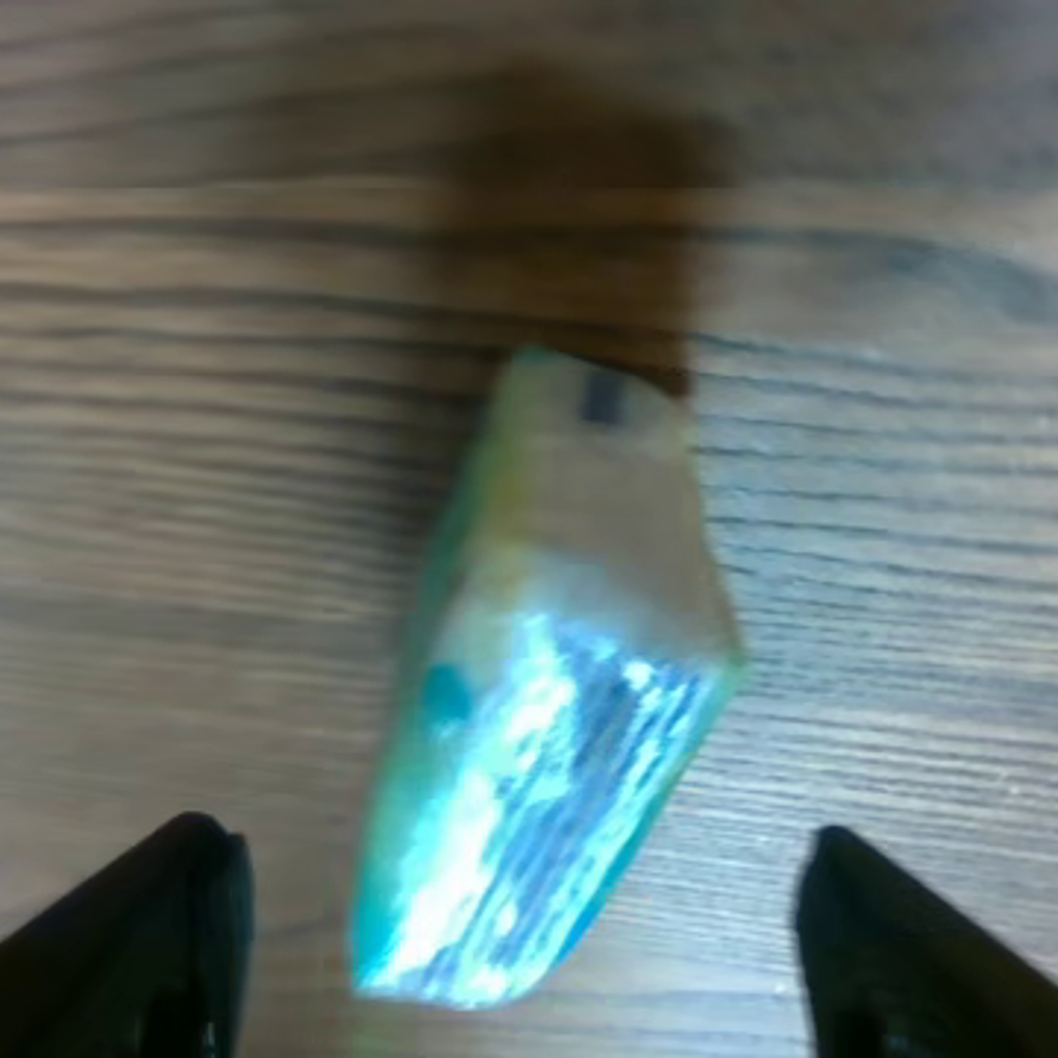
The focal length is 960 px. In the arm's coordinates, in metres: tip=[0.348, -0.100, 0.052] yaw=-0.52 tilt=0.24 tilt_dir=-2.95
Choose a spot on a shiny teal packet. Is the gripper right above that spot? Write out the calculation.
Shiny teal packet: pixel (542, 692)
Where the gripper would land: (515, 826)
Offset right in the image ≈ 0.002 m
Offset up in the image ≈ 0.017 m
Image right, in the arm's axes = (cos(yaw), sin(yaw)) = (cos(-0.52), sin(-0.52)) = (0.868, -0.497)
Image up, in the arm's axes = (-sin(yaw), cos(yaw)) = (0.497, 0.868)
Move = offset right · image right + offset up · image up = 0.002 · (0.868, -0.497) + 0.017 · (0.497, 0.868) = (0.010, 0.014) m
Goal = tip + move = (0.348, -0.100) + (0.010, 0.014) = (0.358, -0.086) m
Distance to move = √(0.010² + 0.014²) = 0.017 m
Lined up (within 0.02 m)? 0.017 < 0.02, so yes
